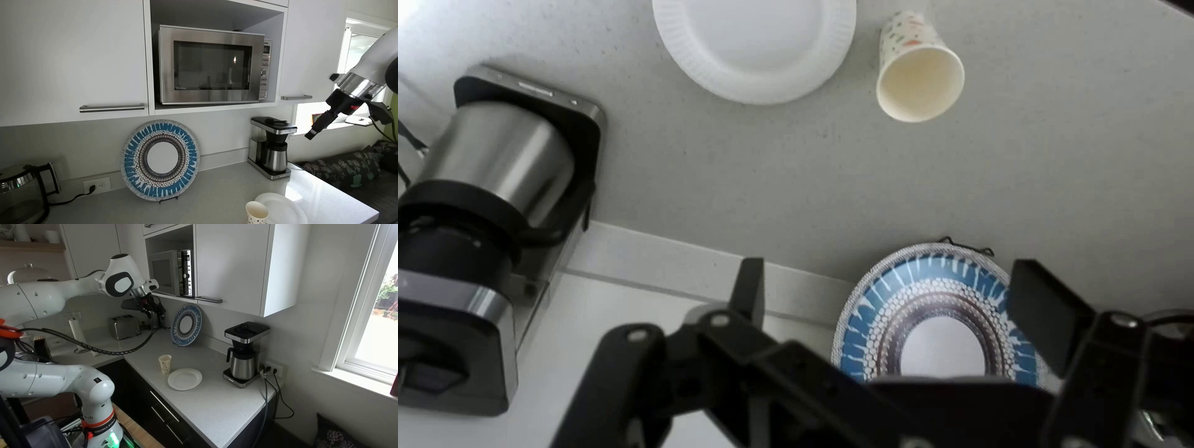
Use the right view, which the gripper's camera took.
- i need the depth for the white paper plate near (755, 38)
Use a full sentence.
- Relative to the camera, the white paper plate near (755, 38) sits at a depth of 52.3 cm.
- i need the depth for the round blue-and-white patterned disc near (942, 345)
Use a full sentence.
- Relative to the camera, the round blue-and-white patterned disc near (942, 345) sits at a depth of 79.3 cm.
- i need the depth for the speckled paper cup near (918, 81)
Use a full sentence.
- Relative to the camera, the speckled paper cup near (918, 81) sits at a depth of 48.0 cm.
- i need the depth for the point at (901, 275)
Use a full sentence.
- Relative to the camera, the point at (901, 275) sits at a depth of 78.3 cm.
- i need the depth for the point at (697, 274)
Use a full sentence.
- Relative to the camera, the point at (697, 274) sits at a depth of 80.3 cm.
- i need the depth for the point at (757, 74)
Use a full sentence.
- Relative to the camera, the point at (757, 74) sits at a depth of 55.6 cm.
